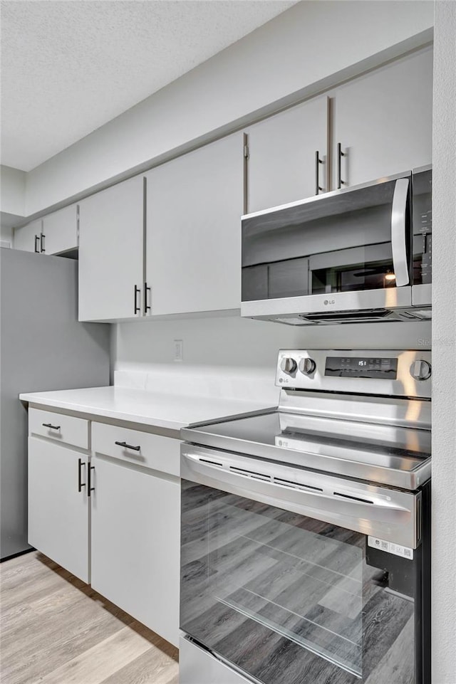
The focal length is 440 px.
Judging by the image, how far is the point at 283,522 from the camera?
1.19 meters

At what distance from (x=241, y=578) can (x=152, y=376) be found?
148cm

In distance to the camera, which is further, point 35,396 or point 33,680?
point 35,396

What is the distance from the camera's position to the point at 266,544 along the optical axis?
1.23m

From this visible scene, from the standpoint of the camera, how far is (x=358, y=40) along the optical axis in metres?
1.43

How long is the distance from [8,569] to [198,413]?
1.53 meters

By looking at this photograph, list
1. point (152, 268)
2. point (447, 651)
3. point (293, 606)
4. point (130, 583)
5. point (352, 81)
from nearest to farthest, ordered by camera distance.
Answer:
point (447, 651) → point (293, 606) → point (352, 81) → point (130, 583) → point (152, 268)

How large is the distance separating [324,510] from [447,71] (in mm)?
1027

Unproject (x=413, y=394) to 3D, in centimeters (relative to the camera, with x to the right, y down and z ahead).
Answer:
(61, 17, 144)

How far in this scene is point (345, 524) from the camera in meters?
1.04

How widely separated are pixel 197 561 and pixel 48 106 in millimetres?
2280

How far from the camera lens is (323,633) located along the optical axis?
3.61 ft

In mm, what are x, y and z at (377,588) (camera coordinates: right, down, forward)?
(341, 564, 995)

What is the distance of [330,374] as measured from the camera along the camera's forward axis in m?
1.66

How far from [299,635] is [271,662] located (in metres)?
0.15

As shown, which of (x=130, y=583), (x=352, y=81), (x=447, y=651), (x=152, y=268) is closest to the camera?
(x=447, y=651)

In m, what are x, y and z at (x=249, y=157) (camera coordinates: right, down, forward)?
(0.08, -0.74, 1.75)

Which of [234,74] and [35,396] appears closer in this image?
[234,74]

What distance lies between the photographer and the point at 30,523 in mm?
2441

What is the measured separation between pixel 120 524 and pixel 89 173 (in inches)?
75.5

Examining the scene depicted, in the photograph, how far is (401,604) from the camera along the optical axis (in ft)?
3.14

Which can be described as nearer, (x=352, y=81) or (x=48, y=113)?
(x=352, y=81)

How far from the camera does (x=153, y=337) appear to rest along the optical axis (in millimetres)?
2623
